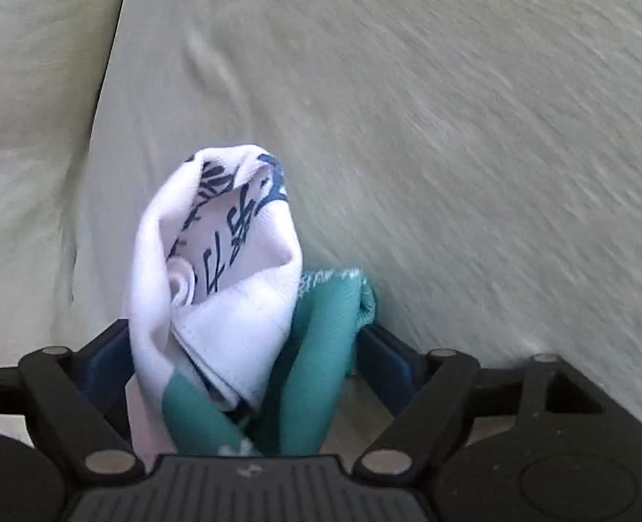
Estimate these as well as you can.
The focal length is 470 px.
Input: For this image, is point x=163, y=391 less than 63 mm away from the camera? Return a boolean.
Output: False
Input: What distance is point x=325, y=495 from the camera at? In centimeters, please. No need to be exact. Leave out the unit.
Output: 5
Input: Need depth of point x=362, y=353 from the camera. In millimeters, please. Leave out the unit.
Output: 129
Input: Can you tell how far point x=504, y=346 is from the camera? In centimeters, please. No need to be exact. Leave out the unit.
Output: 12
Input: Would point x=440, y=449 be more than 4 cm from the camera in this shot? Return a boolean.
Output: True
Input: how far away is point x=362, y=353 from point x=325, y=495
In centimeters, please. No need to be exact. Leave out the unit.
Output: 8
